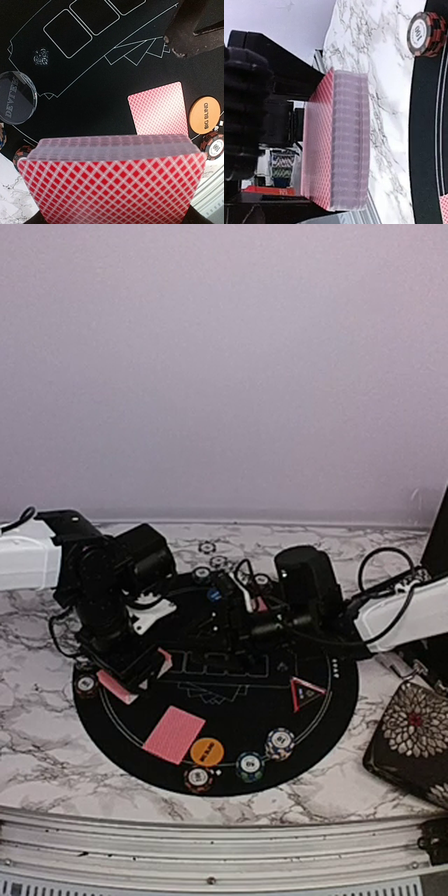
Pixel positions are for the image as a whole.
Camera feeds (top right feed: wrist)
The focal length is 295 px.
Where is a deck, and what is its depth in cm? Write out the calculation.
Pixel: (345, 142)
Edge pixels: (332, 210), (339, 70)
Size in the image = sqrt((339 - 332)^2 + (210 - 70)^2) = 140 px
Real size: about 6.1 cm
Depth = focal length * real size / size in the image = 295 * 6.1 / 140 = 12.9 cm
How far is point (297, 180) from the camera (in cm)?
79.6
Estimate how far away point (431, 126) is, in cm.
25.7
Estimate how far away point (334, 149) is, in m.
0.120
